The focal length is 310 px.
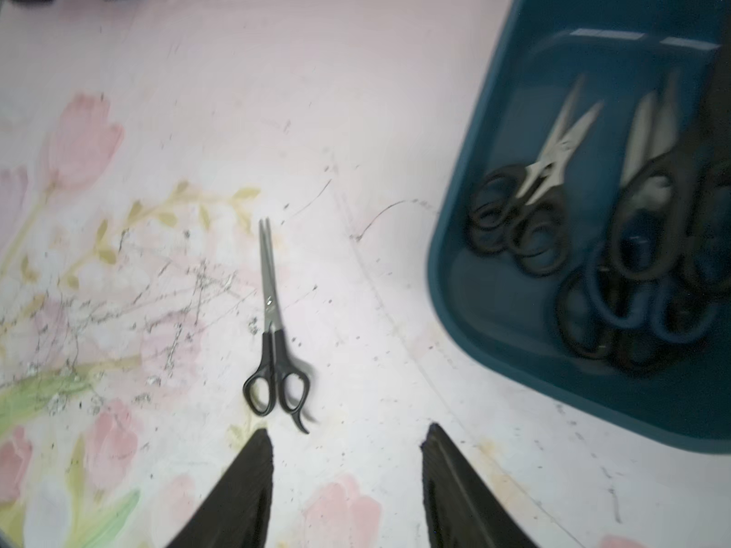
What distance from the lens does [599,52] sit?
22.4cm

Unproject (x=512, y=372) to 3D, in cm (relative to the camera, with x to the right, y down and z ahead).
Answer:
(7.0, 4.4, 15.5)

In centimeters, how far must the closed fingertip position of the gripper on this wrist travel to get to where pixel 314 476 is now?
16.6

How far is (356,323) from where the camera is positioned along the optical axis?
0.239 meters

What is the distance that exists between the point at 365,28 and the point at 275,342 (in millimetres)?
265

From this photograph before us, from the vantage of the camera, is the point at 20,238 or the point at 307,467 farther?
the point at 20,238

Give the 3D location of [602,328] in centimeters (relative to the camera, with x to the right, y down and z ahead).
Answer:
(14.3, 3.1, 19.9)

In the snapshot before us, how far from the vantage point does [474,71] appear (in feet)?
0.803

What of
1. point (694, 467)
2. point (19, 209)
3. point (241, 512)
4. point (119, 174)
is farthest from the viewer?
point (19, 209)

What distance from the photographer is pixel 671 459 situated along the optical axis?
194 mm

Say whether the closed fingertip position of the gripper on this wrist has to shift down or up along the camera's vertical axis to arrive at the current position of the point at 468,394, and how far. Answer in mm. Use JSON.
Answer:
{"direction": "down", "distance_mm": 28}

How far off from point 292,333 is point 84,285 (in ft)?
0.782

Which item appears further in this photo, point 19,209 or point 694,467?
point 19,209

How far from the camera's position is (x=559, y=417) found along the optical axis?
0.206 metres

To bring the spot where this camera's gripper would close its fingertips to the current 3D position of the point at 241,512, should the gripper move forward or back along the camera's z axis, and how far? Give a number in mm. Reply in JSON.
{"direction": "back", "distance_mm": 29}

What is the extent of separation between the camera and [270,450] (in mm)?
90

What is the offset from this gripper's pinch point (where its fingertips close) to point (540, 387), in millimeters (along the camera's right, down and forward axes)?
(88, 1, 56)

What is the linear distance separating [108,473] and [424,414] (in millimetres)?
287

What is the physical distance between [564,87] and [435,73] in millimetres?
92

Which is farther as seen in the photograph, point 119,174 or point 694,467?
point 119,174

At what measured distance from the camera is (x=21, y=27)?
37.4cm

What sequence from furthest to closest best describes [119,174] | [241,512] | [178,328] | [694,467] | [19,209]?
[19,209] → [119,174] → [178,328] → [694,467] → [241,512]

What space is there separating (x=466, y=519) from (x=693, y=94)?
28.3cm

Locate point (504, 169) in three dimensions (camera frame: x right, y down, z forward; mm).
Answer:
(94, -67, 217)

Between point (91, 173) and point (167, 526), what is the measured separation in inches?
13.18

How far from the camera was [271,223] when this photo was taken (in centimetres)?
26.4

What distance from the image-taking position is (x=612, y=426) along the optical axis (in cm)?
20.1
